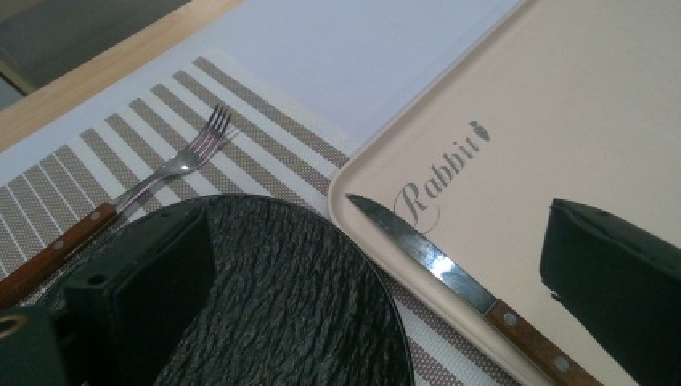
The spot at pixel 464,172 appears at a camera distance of 0.23 m.
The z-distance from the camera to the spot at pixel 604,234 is 0.07 m.
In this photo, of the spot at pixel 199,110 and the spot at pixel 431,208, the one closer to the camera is the spot at pixel 431,208.
